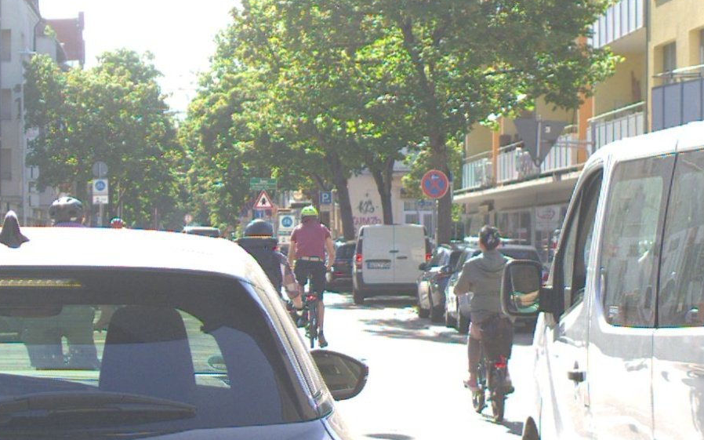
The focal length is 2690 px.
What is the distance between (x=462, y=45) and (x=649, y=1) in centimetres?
904

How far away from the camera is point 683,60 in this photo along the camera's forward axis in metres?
59.4

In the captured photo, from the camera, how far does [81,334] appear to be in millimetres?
5671

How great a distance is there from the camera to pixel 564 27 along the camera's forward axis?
5599cm

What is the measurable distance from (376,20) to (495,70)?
4332 mm

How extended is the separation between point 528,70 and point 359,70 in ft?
12.4

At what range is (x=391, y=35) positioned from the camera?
192 ft

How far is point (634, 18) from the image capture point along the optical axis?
64710 millimetres

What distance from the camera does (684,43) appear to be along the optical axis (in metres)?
59.3

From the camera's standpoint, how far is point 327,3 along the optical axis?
55217mm

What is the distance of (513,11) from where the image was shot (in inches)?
2204

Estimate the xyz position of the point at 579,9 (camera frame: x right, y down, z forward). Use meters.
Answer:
(4.73, -4.36, 56.42)

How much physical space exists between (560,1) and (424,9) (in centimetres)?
290

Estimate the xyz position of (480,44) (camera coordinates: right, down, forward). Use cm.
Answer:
(252, -343, 5312)

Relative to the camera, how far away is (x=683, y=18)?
194 ft

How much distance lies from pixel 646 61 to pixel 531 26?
15560 mm

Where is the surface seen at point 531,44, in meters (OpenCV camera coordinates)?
(3.59, -3.51, 54.41)

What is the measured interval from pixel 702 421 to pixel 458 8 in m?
44.2
